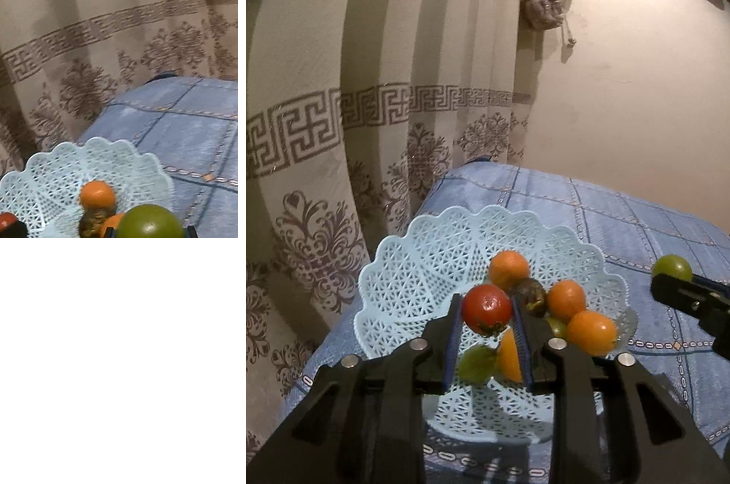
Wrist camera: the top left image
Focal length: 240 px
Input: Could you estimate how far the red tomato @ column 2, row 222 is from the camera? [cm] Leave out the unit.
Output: 15.9
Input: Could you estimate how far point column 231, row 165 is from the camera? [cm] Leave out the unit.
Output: 25.1
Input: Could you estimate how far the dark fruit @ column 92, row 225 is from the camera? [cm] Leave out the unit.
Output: 20.0
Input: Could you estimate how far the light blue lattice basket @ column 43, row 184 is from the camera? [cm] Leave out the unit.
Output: 28.1
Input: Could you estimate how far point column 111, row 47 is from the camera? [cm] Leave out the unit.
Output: 46.8
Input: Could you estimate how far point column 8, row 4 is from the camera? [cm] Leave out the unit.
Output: 29.1
